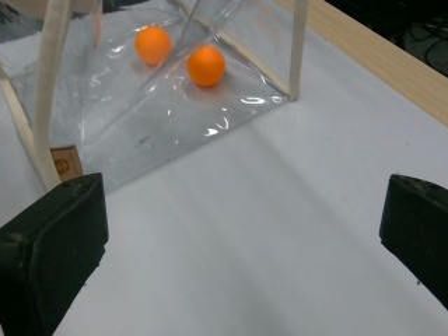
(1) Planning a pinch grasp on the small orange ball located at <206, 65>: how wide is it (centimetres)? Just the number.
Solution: 3.7
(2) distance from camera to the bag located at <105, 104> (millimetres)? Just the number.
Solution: 316
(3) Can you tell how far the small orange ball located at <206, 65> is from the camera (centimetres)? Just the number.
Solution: 30.4
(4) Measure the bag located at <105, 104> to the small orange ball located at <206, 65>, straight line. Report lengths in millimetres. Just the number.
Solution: 112
